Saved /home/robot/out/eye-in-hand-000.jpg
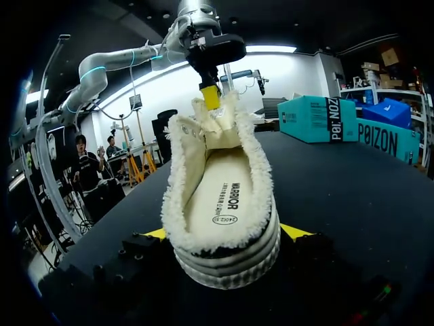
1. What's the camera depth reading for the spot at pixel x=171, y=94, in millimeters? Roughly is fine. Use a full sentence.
The z-distance from the camera to the spot at pixel x=171, y=94 is 3152 millimetres.
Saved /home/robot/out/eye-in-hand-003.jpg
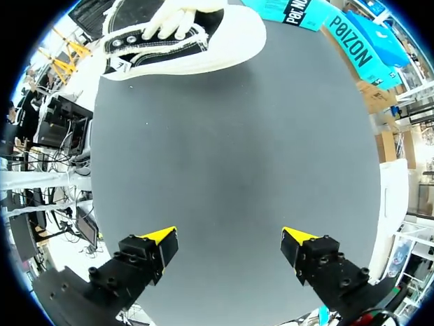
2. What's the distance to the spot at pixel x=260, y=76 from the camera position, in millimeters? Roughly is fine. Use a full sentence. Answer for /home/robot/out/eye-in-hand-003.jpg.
Measured from the camera, the spot at pixel x=260, y=76 is 231 millimetres away.
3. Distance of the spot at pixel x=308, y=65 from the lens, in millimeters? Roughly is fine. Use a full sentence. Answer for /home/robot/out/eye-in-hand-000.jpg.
Looking through the camera, the spot at pixel x=308, y=65 is about 2507 millimetres away.
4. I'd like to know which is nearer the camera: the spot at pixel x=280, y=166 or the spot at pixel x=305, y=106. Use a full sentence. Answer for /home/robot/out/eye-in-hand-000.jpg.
Of the spot at pixel x=280, y=166 and the spot at pixel x=305, y=106, the shallower in depth is the spot at pixel x=280, y=166.
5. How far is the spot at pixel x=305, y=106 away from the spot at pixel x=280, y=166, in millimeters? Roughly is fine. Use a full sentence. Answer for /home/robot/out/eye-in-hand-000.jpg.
The Euclidean distance from the spot at pixel x=305, y=106 to the spot at pixel x=280, y=166 measures 243 millimetres.
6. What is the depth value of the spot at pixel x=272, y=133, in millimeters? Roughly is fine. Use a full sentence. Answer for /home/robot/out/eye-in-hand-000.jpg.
The spot at pixel x=272, y=133 is at a depth of 657 millimetres.
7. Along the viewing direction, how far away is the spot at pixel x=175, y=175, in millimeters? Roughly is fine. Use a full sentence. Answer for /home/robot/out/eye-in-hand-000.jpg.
The depth of the spot at pixel x=175, y=175 is 96 millimetres.
